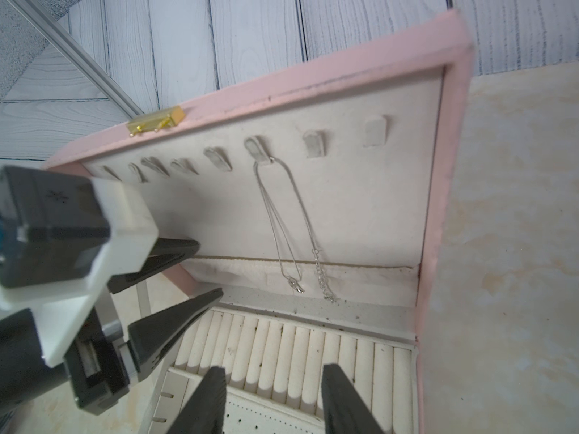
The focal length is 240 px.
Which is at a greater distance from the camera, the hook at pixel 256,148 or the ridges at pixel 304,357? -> the ridges
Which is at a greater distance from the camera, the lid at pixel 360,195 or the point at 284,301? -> the point at 284,301
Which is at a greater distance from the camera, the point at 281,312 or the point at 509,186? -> the point at 509,186
